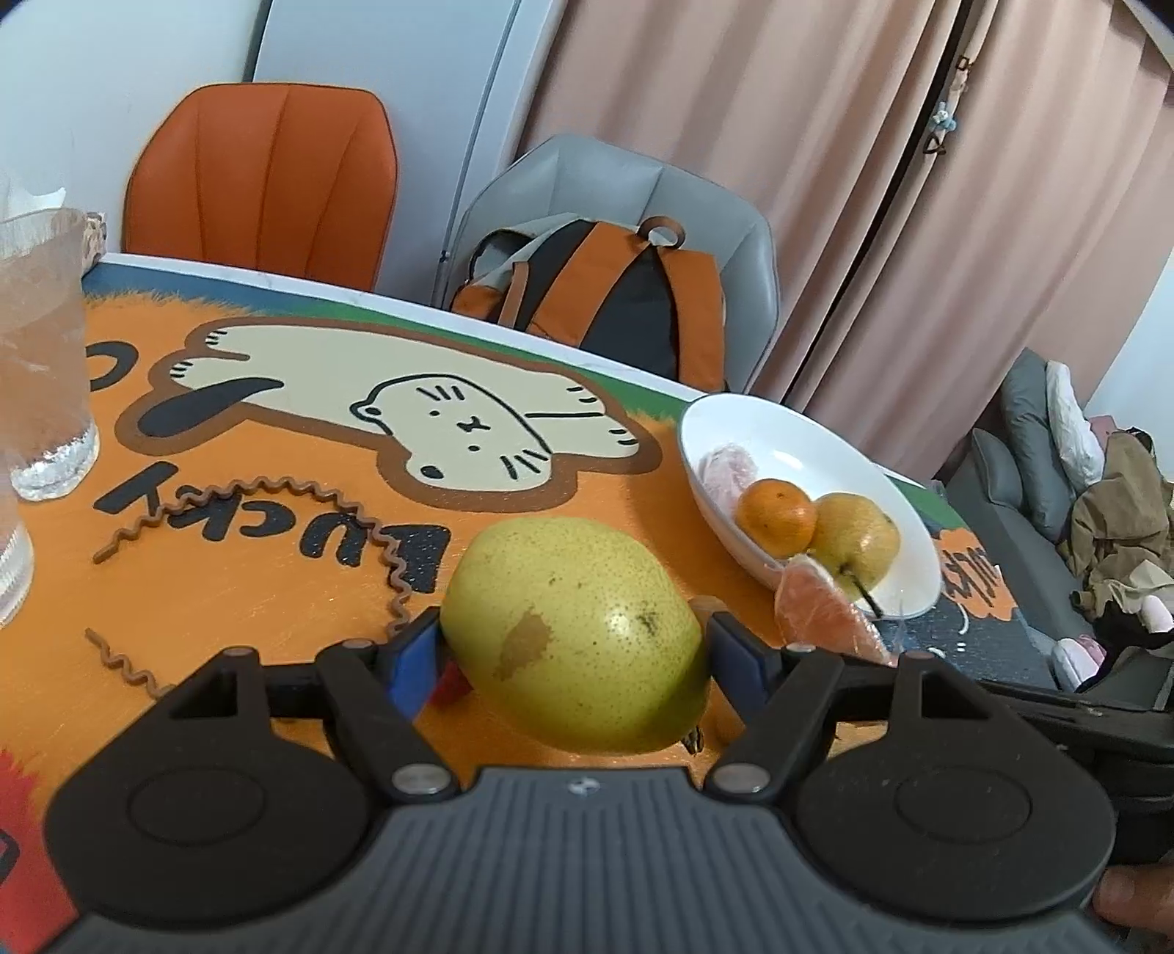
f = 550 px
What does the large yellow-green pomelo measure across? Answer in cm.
5.3 cm
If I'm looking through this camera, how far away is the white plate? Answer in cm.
39.0 cm
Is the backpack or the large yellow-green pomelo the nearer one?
the large yellow-green pomelo
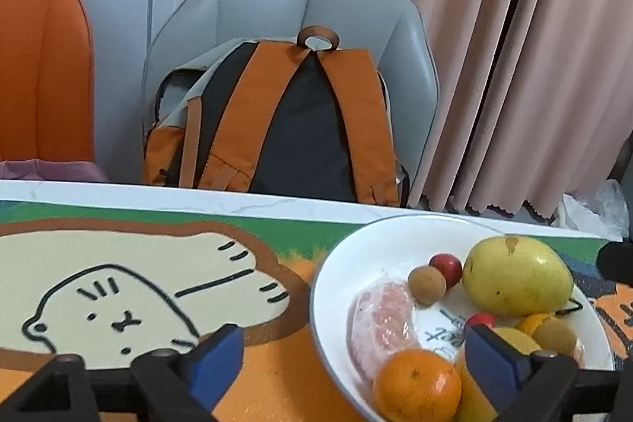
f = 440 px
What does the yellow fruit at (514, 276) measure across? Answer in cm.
5.4 cm
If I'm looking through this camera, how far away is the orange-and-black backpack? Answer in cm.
56.8 cm
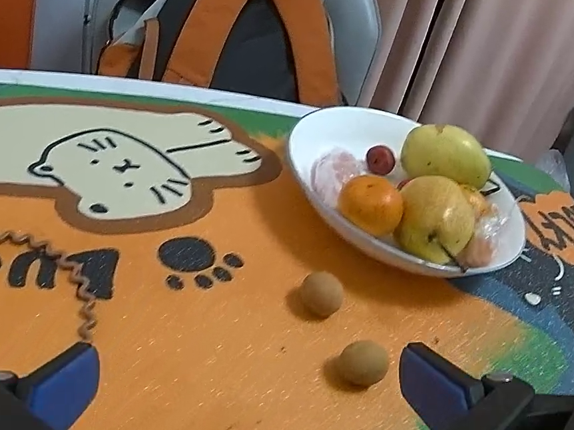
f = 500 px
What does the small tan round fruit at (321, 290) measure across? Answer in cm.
2.7 cm
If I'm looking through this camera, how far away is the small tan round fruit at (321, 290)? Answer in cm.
28.6 cm
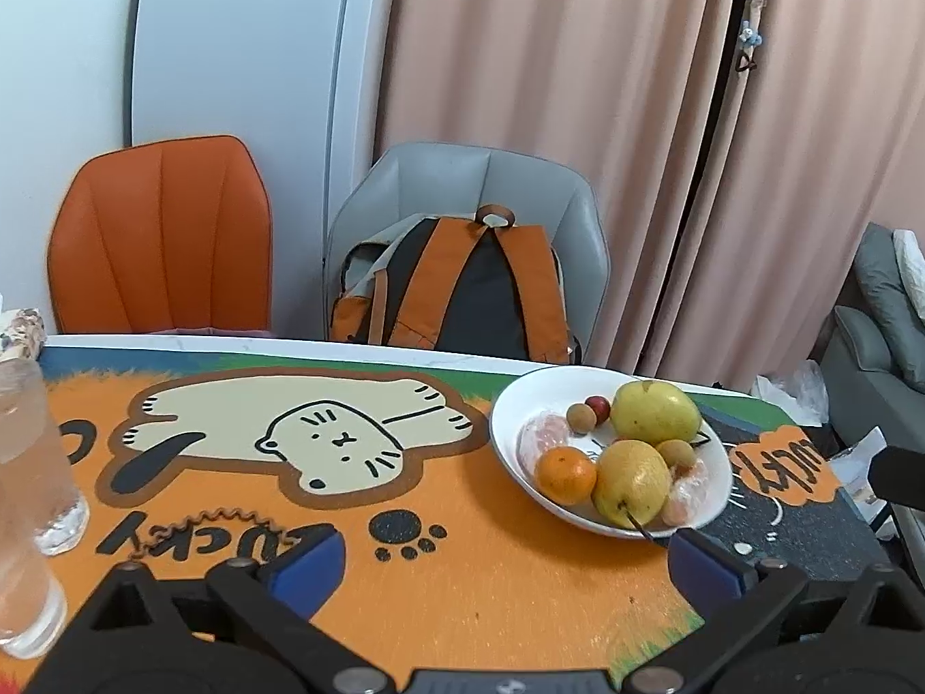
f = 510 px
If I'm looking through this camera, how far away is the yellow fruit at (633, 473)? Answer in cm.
32.9 cm
